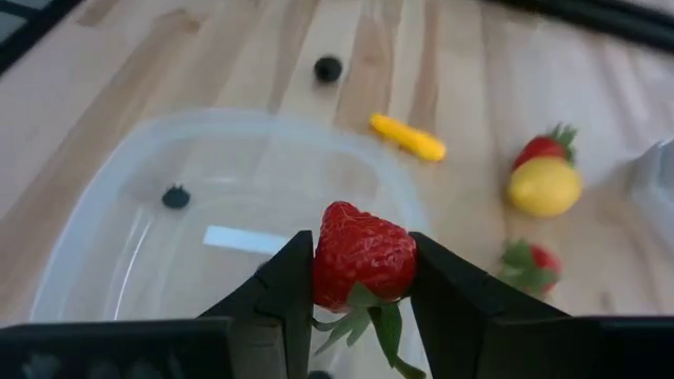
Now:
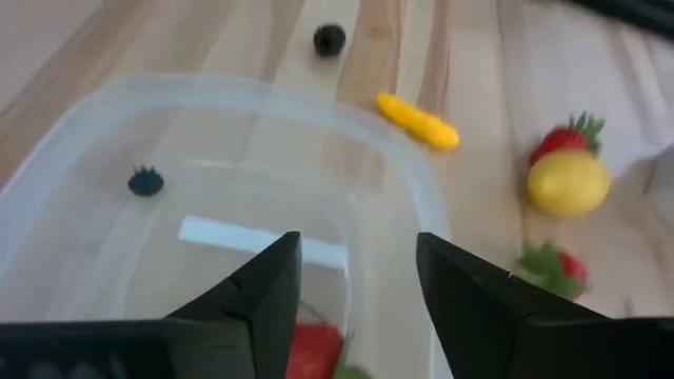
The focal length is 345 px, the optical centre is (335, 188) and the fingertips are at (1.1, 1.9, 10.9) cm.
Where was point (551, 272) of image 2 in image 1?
[526, 266]
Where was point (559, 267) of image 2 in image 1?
[532, 261]
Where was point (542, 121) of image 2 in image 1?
[525, 131]
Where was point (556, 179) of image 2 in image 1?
[531, 184]
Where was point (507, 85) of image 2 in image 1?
[491, 100]
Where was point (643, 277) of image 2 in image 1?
[620, 270]
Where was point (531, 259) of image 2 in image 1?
[511, 255]
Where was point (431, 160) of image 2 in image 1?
[417, 173]
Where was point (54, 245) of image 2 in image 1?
[105, 251]
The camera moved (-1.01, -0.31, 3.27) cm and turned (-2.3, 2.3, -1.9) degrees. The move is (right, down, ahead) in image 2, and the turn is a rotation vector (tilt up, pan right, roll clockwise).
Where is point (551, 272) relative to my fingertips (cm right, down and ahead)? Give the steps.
Match in image 1: (526, 266)
Lens distortion: small
Corrected for the turn = (526, 266) rotated by (2.3, -2.3, 1.9) degrees = (504, 256)
Shift in x = 504 − 551 = -47 px
Pixels from centre = 504 − 335 = 169 px
Depth = (focal length × move right − pixels from centre × move ahead) ÷ shift = (345 × (-1.01) − 169 × 3.27) ÷ (-47) = (-348.45 − 552.63) ÷ (-47) = -901.08 ÷ (-47) = 19.2 cm
Right of the camera ≈ 12.2 cm
Down from the camera ≈ 4.7 cm
Offset = (right, down, depth) − fingertips = (12.2, 4.7, 19.2) − (1.1, 1.9, 10.9) = (11.1, 2.8, 8.3) cm
Between the fingers? no
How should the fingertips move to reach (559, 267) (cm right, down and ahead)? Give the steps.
Match in image 1: (532, 261)
Lens distortion: small
Corrected for the turn = (532, 261) rotated by (2.3, -2.3, 1.9) degrees = (510, 251)
Shift in x = 510 − 559 = -49 px
Pixels from centre = 510 − 335 = 175 px
Depth = (focal length × move right − pixels from centre × move ahead) ÷ shift = (345 × (-1.01) − 175 × 3.27) ÷ (-49) = (-348.45 − 572.25) ÷ (-49) = -920.7 ÷ (-49) = 18.8 cm
Right of the camera ≈ 12.4 cm
Down from the camera ≈ 4.4 cm
Offset = (right, down, depth) − fingertips = (12.4, 4.4, 18.8) − (1.1, 1.9, 10.9) = (11.3, 2.5, 7.9) cm
Between the fingers? no
